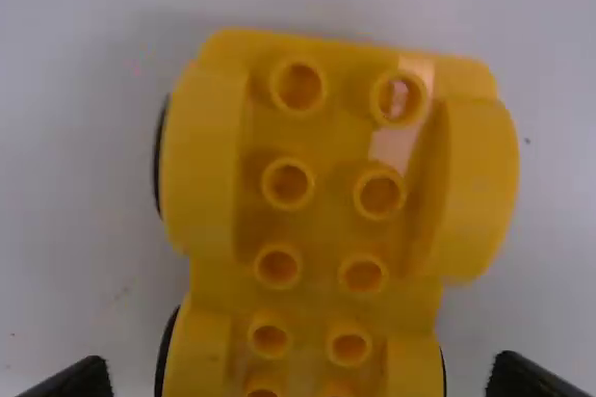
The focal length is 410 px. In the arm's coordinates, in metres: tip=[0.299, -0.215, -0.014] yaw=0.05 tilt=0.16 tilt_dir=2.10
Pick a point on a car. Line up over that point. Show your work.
Car: at (315, 293)
Where the gripper would land: (300, 376)
Gap right in the picture: about 0.003 m
Gap up in the picture: about 0.026 m
Picture right, in the arm's axes = (cos(yaw), sin(yaw)) = (cos(0.05), sin(0.05)) = (0.999, 0.050)
Picture up, in the arm's axes = (-sin(yaw), cos(yaw)) = (-0.050, 0.999)
Move = gap right * picture right + gap up * picture up = 0.003 * (0.999, 0.050) + 0.026 * (-0.050, 0.999) = (0.002, 0.026) m
New position = tip + move = (0.299, -0.215) + (0.002, 0.026) = (0.301, -0.189) m
Length of the move = sqrt(0.002^2 + 0.026^2) = 0.026 m
Lined up before moving (within 0.02 m)? 0.026 >= 0.02, so no
